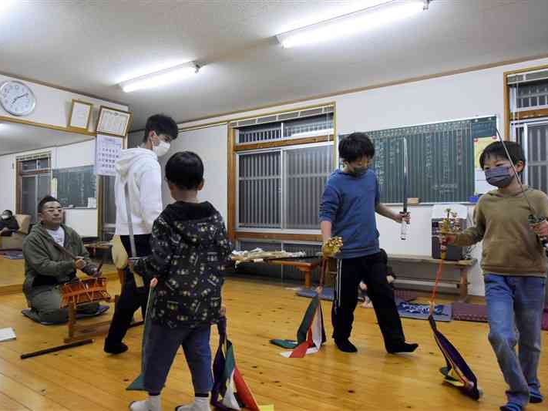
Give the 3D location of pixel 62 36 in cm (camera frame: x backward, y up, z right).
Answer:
(-363, 157, -196)

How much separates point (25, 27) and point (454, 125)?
4.39 metres

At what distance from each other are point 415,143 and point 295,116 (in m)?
1.73

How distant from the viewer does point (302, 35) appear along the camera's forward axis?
357 cm

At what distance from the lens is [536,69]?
4.04m

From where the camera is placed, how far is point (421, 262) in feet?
14.8

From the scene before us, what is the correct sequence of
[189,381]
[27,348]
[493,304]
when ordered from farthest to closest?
1. [27,348]
2. [189,381]
3. [493,304]

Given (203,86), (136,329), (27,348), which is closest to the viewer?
(27,348)

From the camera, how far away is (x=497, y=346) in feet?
5.43

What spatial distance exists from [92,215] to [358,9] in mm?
4373

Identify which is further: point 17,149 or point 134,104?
point 134,104

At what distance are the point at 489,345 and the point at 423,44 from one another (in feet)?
8.94

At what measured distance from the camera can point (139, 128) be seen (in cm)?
727

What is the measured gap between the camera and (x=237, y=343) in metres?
2.77

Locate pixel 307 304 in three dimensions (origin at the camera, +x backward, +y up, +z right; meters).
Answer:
(-4.06, -1.02, 0.34)

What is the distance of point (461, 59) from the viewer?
415 centimetres

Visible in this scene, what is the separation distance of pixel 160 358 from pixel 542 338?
2.85 metres

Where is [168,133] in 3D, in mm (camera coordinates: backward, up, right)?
(-2379, 439, -641)

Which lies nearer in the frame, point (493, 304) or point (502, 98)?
point (493, 304)

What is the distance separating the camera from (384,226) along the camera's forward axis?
496cm

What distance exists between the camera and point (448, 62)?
4239 mm

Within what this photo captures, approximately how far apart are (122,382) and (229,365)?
71 centimetres

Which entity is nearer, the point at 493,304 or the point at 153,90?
the point at 493,304
